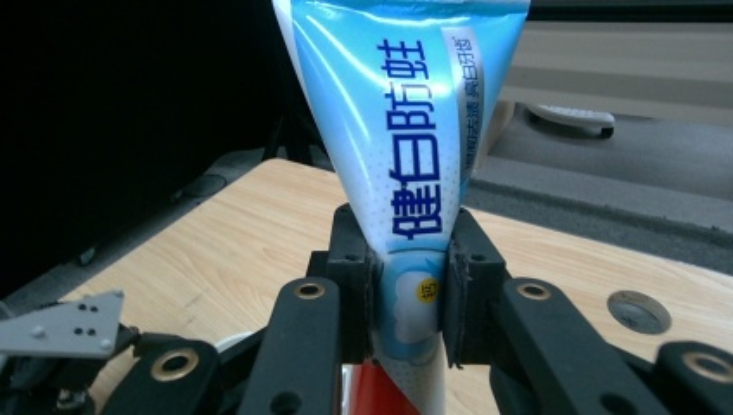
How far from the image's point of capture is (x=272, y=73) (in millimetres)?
1513

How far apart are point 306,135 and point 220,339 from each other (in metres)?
1.34

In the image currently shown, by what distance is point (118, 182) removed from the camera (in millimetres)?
1336

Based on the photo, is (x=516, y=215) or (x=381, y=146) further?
(x=516, y=215)

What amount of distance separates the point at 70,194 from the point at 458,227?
1.51m

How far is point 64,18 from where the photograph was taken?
3.514ft

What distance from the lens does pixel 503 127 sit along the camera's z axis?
6.217 feet

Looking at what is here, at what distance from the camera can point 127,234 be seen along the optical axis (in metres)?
1.47

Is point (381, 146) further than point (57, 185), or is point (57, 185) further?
point (57, 185)

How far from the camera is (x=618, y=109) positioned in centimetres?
124.5

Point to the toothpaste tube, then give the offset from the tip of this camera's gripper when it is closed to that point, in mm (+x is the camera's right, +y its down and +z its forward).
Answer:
(407, 147), offset (0, -19, -34)

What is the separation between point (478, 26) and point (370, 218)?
0.05m

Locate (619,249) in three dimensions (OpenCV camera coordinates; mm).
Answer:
(275, 46, 404)

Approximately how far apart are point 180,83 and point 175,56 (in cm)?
9.9

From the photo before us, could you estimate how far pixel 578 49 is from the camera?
1.21 metres

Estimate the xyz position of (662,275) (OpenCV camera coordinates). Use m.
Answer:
(0.297, 0.069, 0.372)

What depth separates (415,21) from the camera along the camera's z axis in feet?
0.27

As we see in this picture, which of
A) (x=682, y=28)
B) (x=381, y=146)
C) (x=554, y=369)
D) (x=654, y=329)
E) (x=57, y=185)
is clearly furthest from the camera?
(x=57, y=185)
